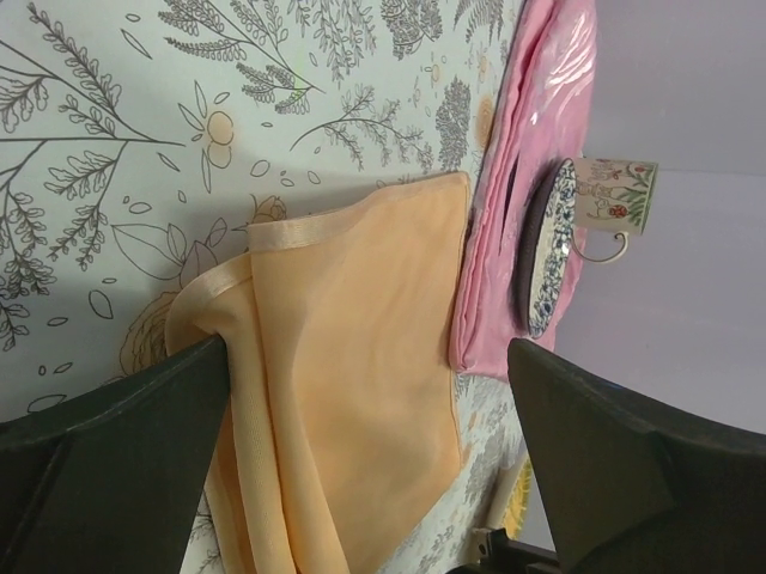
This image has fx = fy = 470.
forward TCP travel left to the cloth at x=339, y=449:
1 centimetre
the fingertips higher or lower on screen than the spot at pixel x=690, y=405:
higher
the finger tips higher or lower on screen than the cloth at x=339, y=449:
higher
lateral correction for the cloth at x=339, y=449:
left
